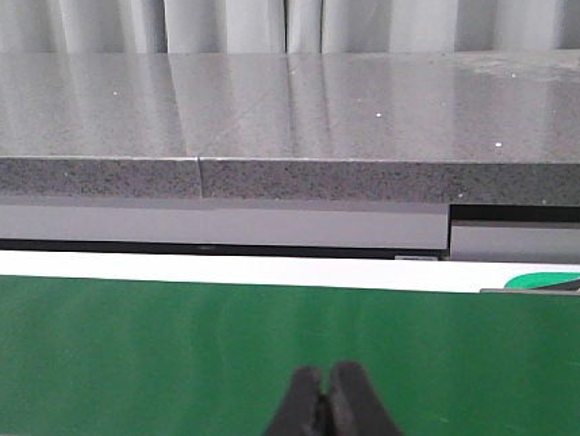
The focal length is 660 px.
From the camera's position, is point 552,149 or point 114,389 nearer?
point 114,389

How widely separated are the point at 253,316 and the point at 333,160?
22.5 centimetres

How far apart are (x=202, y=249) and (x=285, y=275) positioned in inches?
4.14

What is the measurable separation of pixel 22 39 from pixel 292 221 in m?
0.88

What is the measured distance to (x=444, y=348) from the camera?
35.1 cm

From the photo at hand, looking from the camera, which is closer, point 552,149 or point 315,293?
point 315,293

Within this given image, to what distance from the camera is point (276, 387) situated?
1.082 ft

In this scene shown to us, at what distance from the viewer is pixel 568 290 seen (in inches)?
16.01

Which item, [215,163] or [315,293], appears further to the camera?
[215,163]

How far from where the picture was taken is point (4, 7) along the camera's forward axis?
1235mm

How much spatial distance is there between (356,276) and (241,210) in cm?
12.6

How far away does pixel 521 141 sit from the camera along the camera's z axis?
0.61 metres

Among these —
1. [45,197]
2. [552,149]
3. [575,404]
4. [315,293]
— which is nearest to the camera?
[575,404]

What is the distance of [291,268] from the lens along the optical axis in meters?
0.60

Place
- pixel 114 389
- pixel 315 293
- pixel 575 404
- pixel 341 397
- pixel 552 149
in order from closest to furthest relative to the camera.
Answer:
1. pixel 341 397
2. pixel 575 404
3. pixel 114 389
4. pixel 315 293
5. pixel 552 149

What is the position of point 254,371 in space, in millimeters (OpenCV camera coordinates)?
(-18, 79, 343)

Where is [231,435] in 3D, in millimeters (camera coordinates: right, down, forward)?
(-26, 97, 299)

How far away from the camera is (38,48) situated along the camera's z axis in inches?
50.29

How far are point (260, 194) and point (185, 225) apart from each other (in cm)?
8.4

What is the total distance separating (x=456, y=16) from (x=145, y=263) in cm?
72.5

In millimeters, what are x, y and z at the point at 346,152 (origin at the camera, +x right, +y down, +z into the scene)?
(52, -59, 602)

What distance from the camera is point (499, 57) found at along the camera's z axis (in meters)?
1.05

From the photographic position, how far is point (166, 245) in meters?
0.65
